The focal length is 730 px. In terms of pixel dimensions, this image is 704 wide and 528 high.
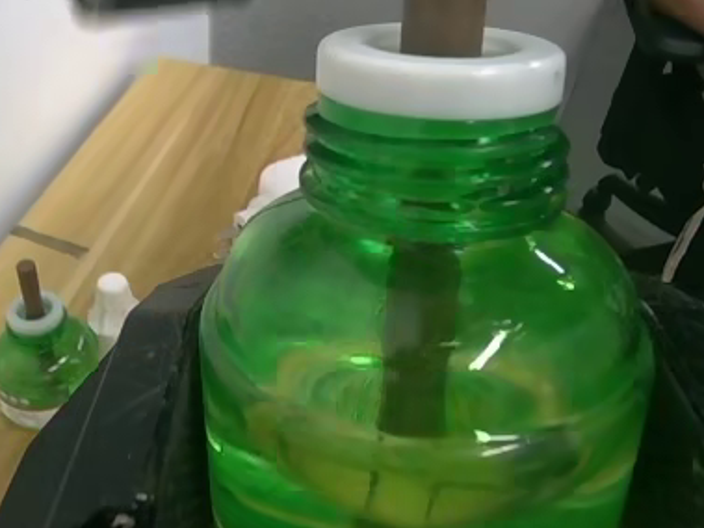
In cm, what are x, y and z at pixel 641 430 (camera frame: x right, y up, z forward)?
(2.8, -1.6, 7.2)

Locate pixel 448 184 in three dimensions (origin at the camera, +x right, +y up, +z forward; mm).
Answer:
(8, 7, 63)

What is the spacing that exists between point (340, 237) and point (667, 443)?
35 millimetres

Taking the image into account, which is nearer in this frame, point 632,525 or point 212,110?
point 632,525

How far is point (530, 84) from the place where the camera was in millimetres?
61

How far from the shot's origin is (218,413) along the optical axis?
68 mm

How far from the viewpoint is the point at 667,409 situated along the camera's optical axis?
69 mm

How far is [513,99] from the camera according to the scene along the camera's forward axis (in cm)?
6.1

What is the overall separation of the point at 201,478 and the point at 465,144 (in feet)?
0.13

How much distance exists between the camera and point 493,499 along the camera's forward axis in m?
0.06

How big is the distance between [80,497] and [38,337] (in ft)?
0.80

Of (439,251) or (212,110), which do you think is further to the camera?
(212,110)

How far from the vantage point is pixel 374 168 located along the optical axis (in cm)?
6.3

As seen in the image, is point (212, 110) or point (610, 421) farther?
point (212, 110)

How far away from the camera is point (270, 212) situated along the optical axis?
75 millimetres

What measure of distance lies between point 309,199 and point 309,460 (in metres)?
0.02

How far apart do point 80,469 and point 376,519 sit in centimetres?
2.5

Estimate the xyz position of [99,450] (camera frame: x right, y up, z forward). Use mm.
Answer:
(-21, -15, 61)

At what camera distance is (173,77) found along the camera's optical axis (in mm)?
534

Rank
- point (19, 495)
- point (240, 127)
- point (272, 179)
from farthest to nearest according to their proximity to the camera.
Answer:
point (240, 127) > point (272, 179) > point (19, 495)

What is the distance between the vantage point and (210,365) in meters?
0.07

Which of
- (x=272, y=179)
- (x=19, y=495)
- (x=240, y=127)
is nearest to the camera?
(x=19, y=495)

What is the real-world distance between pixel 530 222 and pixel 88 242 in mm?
359
